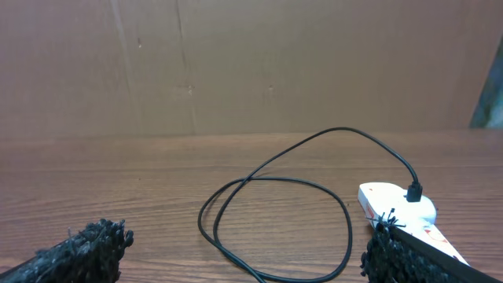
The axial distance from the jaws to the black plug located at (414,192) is 0.166 meters.
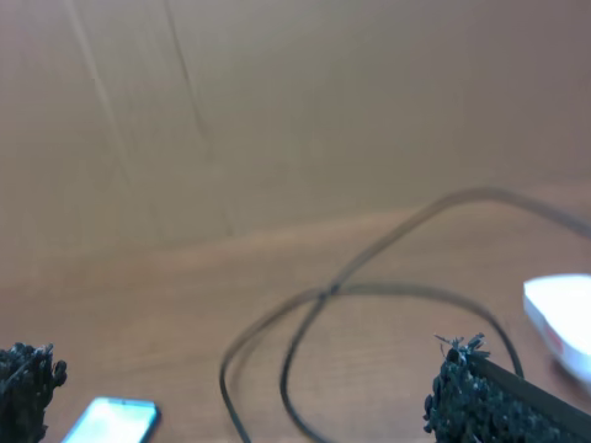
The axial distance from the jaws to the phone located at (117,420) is 0.169 meters.
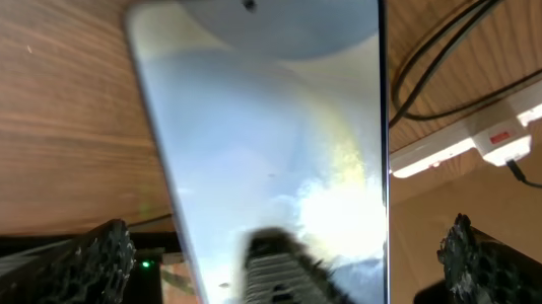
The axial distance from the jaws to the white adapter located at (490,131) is 0.238 meters.
